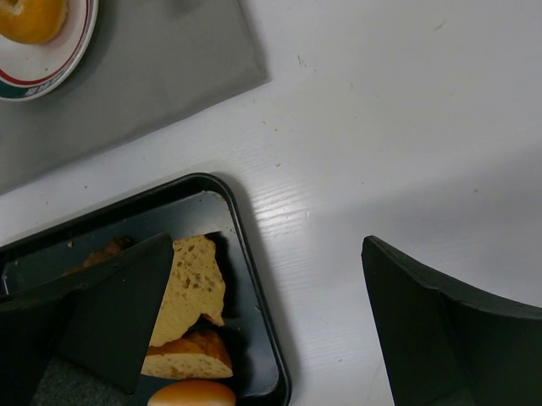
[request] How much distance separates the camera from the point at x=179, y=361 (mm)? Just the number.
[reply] 298
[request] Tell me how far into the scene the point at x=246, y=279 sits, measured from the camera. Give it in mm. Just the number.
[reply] 323
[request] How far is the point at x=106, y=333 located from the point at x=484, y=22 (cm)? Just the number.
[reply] 34.0
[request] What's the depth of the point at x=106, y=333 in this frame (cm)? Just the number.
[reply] 9.6
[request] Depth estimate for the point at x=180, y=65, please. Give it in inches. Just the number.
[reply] 13.0
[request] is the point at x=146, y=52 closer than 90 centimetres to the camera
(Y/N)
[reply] Y.
